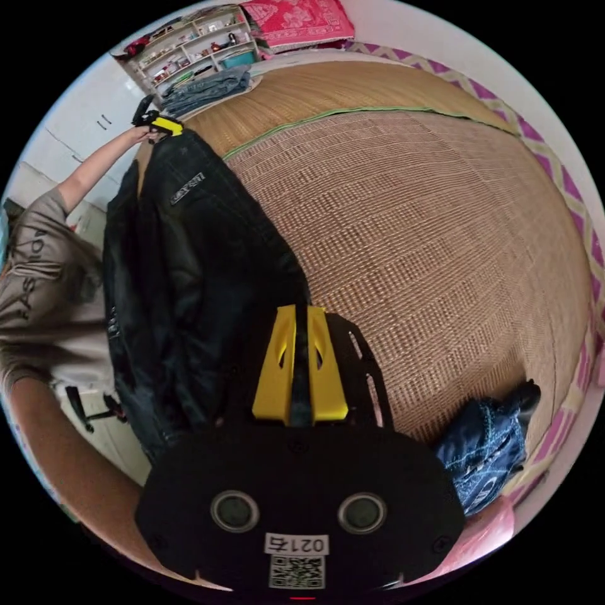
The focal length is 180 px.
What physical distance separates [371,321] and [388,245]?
101 mm

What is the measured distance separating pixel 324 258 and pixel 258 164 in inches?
8.88

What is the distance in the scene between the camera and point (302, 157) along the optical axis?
0.244 metres

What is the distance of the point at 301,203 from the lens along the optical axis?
0.230m

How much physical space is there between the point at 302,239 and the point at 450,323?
22.2cm

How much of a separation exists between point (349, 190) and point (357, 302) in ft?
0.541

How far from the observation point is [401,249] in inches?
8.02

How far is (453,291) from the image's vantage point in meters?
0.187

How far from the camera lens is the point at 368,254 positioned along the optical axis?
208 mm

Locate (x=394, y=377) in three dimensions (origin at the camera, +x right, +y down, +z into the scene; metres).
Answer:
(0.105, 0.081, 0.185)

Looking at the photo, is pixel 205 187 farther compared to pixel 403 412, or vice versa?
pixel 205 187

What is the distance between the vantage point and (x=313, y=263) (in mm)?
215

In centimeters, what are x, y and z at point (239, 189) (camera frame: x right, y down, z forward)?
(-11.0, -19.6, 24.8)

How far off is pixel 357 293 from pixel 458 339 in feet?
0.499

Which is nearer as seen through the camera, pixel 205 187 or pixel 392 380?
pixel 392 380

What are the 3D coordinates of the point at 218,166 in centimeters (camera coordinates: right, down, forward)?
(-17.1, -27.8, 26.1)

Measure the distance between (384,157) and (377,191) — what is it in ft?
0.313

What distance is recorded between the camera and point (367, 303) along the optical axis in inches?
7.89

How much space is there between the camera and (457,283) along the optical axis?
0.188 meters

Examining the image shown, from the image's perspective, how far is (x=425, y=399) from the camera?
0.175 m
